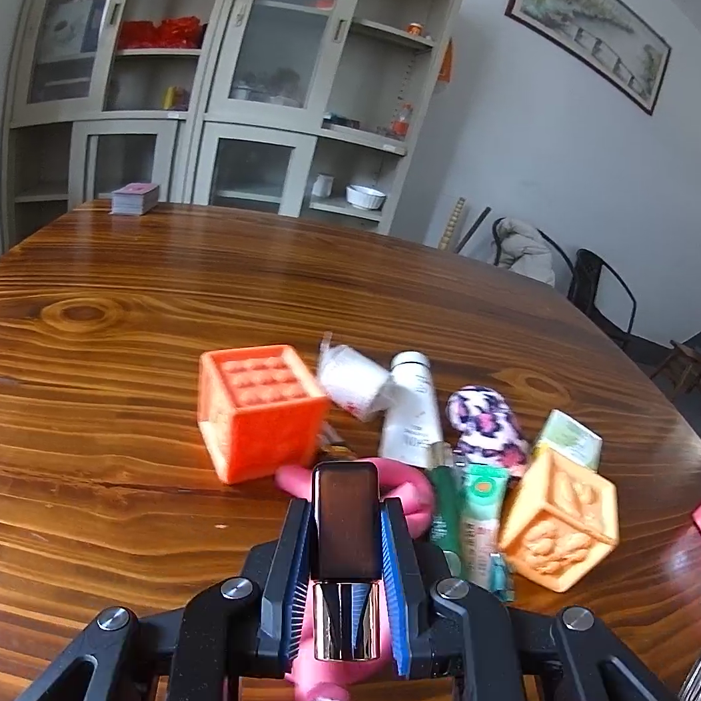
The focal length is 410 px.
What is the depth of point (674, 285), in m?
2.486
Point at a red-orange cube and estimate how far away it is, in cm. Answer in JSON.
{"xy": [263, 405], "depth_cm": 18.3}
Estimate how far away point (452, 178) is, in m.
1.832
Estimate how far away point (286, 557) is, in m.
0.085
